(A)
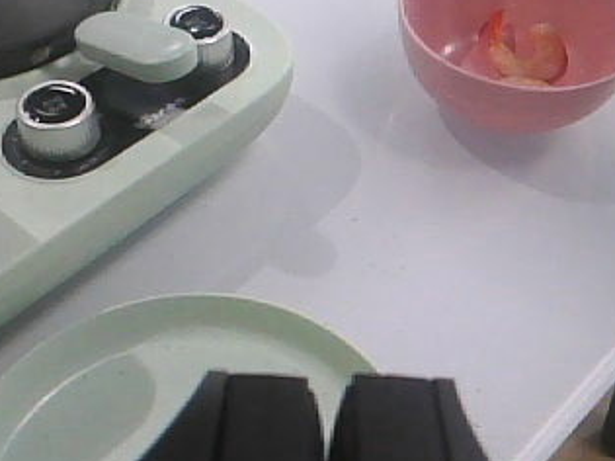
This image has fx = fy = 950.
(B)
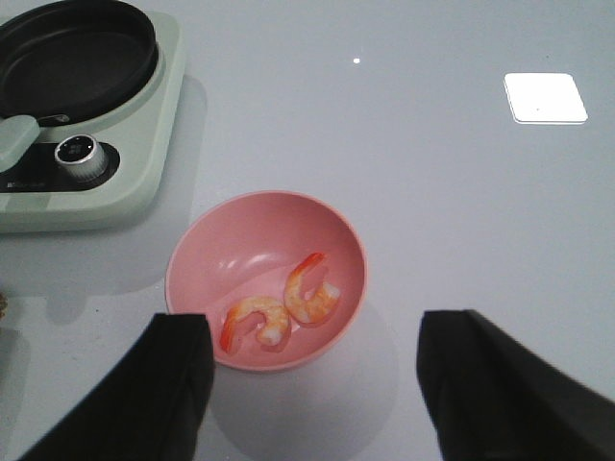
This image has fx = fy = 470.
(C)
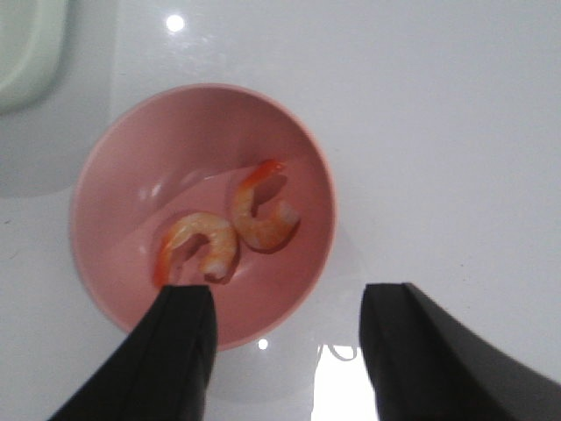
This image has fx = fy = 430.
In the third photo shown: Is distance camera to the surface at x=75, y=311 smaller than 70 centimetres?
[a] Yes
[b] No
a
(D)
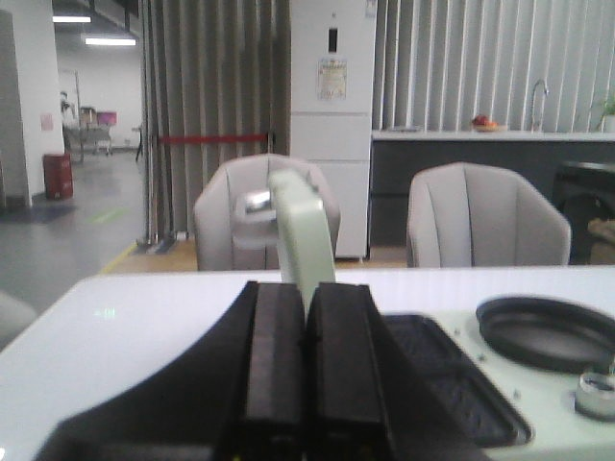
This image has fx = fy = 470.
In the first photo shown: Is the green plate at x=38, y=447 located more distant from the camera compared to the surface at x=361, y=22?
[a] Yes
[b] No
b
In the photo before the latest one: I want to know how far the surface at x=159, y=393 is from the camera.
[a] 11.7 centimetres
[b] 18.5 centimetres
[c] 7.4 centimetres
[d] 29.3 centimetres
c
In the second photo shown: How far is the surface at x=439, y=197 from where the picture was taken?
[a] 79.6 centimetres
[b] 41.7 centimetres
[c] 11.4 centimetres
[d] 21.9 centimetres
b
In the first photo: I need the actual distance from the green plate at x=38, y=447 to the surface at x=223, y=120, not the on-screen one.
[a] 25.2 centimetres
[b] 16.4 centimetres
b
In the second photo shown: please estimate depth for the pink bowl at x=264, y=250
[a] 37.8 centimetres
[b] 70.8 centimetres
a
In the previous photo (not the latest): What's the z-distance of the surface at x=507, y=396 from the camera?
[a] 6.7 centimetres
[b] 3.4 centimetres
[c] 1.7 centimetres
a
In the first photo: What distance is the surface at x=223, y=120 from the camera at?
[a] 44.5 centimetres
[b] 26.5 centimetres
a
